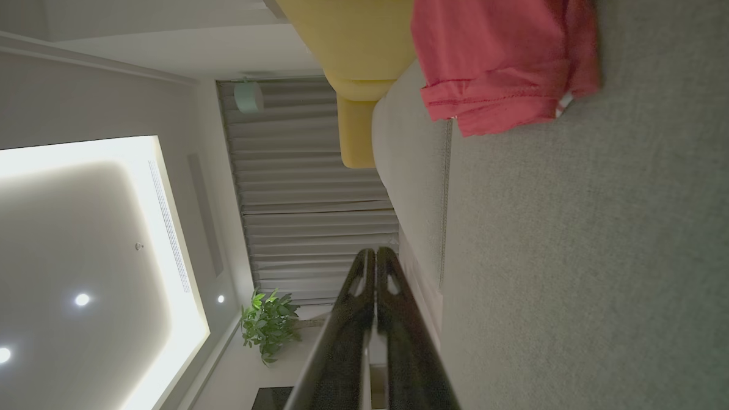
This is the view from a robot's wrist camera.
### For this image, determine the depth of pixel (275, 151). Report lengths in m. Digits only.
3.69

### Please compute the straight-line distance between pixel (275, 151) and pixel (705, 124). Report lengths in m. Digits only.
3.83

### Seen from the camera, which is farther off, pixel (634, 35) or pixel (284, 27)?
pixel (284, 27)

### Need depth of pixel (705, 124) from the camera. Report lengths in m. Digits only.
0.09

